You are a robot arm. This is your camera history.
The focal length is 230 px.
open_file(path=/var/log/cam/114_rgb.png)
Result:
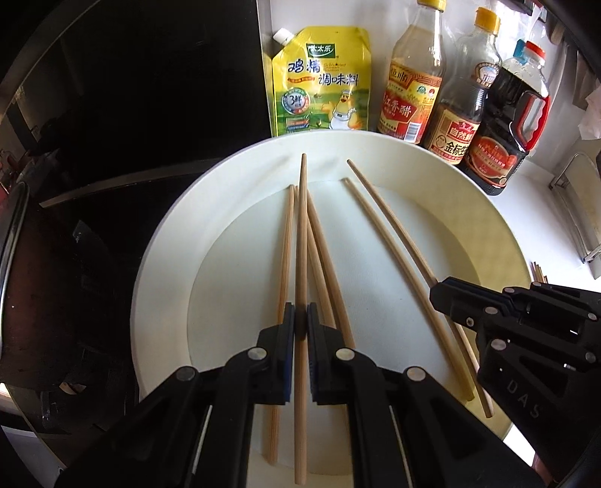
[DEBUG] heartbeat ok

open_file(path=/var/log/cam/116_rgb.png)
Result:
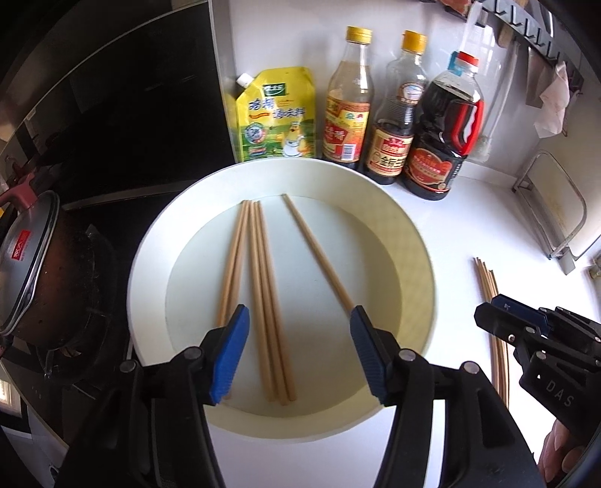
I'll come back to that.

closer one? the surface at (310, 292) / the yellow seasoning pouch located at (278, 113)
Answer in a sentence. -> Comparing the surface at (310, 292) and the yellow seasoning pouch located at (278, 113), the smaller distance from the camera belongs to the surface at (310, 292).
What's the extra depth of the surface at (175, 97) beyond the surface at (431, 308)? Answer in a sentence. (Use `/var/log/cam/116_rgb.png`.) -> The distance from the camera to the surface at (175, 97) minus the distance to the surface at (431, 308) comes out to 5.7 cm.
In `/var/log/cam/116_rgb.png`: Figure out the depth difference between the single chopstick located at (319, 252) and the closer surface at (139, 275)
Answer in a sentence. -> Seen from the camera, the single chopstick located at (319, 252) lies further off than the surface at (139, 275) by about 7.1 cm.
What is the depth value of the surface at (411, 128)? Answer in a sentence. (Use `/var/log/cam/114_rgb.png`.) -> The range from the camera to the surface at (411, 128) is 22.8 cm.
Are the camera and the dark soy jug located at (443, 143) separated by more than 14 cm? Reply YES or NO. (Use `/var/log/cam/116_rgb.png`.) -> YES
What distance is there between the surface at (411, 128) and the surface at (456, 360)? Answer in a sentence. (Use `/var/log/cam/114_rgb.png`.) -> A string stretched from the surface at (411, 128) to the surface at (456, 360) would measure 25.4 cm.
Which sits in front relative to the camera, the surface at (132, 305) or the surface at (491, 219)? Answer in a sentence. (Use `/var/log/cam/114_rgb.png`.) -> The surface at (132, 305) and the surface at (491, 219) differ in depth, and the closer of them is the surface at (132, 305).
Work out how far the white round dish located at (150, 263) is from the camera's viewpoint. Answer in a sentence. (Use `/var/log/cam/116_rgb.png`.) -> In camera coordinates, the white round dish located at (150, 263) has a depth of 20.6 cm.
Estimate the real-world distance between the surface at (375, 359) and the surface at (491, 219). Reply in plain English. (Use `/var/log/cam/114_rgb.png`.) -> Straight-line distance, the surface at (375, 359) to the surface at (491, 219): 15.6 cm.
